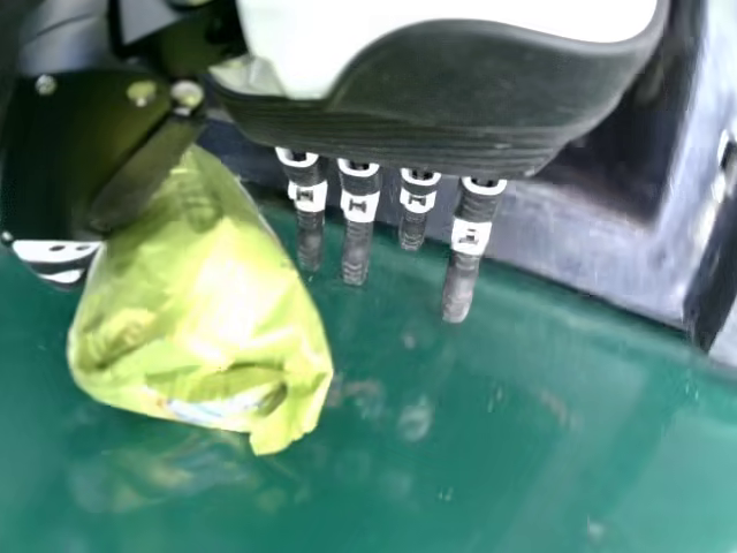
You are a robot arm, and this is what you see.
### As seen in the photo, which lies farther from the camera: the spot at (577,441) or the spot at (712,72)? Reply in plain English.
Measured from the camera, the farther of the spot at (577,441) and the spot at (712,72) is the spot at (712,72).

### What distance separates the spot at (698,204) from the camera? Reply in plain English.
Relative to the camera, the spot at (698,204) sits at a depth of 16.8 centimeters.

### For this image, determine the depth of the spot at (260,165). Reply in plain English.
The z-distance from the camera to the spot at (260,165) is 24.0 centimeters.

### Find the depth of the spot at (694,425). Reply in plain English.
The spot at (694,425) is at a depth of 13.3 centimeters.

### I'd like the distance from the camera to the spot at (632,383). Reply in plain English.
Along the camera's viewing axis, the spot at (632,383) is 14.9 centimeters out.

